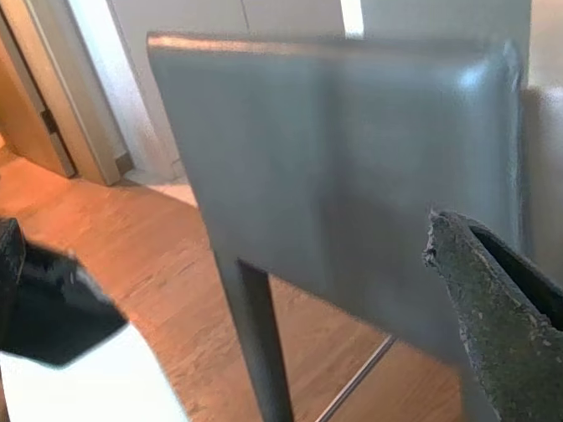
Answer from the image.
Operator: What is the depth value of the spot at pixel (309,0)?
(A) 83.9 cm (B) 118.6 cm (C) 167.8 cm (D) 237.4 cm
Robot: D
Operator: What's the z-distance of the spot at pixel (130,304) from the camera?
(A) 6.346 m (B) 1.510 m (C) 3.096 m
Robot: B
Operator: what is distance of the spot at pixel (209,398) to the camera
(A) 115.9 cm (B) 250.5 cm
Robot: A
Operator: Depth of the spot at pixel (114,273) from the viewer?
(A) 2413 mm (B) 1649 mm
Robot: B
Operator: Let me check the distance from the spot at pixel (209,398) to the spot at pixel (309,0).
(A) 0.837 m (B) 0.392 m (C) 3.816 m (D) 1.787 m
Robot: D
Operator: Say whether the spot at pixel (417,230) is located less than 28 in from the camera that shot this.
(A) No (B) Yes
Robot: B
